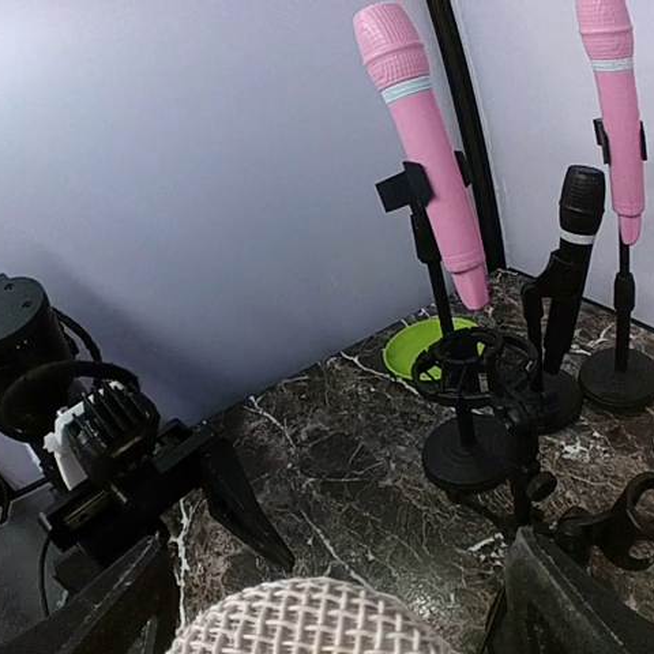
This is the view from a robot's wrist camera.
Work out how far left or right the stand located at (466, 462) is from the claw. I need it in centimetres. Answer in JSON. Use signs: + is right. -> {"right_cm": 13.1}
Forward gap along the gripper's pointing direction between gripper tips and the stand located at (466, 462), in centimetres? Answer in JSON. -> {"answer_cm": 29.8}
